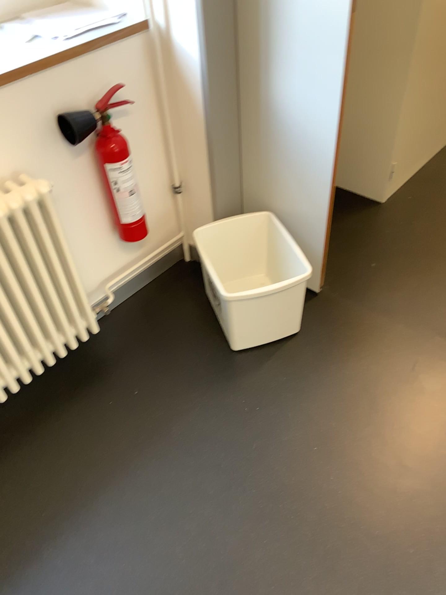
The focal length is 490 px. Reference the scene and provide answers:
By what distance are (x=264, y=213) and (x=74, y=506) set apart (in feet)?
3.94

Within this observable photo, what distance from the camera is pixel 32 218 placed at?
1.38m

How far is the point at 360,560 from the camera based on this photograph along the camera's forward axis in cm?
129

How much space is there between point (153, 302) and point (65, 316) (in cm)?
48

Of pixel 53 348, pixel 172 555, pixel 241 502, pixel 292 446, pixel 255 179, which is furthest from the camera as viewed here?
pixel 255 179

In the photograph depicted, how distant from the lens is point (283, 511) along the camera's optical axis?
54.6 inches

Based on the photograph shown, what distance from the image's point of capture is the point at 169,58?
1.61 meters

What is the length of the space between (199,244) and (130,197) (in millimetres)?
318

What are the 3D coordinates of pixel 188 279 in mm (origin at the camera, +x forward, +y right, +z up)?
(2139, -147, 53)

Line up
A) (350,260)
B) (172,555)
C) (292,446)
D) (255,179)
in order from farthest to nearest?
(350,260), (255,179), (292,446), (172,555)

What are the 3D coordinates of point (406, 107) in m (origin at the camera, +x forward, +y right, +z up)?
(2.17, 0.81, 0.81)

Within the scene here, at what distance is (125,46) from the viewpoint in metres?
1.55

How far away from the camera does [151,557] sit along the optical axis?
4.33 ft

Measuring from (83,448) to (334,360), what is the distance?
90 centimetres

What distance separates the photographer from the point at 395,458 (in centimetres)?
148

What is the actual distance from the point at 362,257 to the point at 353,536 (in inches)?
46.2

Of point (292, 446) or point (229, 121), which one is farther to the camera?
point (229, 121)

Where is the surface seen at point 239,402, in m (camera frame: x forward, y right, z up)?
(1.66, 0.06, -0.37)

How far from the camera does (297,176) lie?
1.72 metres

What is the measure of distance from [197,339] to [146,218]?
531 millimetres

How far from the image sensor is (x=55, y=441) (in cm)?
159

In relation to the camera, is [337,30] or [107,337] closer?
[337,30]

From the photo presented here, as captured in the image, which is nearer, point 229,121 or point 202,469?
point 202,469
